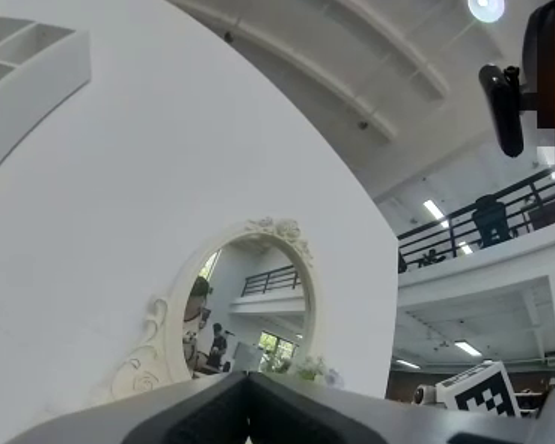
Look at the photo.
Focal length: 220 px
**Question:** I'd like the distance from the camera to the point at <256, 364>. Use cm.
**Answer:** roughly 62.0 cm

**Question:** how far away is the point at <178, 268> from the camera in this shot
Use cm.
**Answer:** roughly 63.8 cm

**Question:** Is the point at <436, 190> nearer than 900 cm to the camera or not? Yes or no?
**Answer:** yes

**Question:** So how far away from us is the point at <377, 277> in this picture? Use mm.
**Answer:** roughly 1121 mm

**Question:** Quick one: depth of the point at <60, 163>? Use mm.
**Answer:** roughly 569 mm

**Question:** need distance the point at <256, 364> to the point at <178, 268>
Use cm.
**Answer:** roughly 39.4 cm

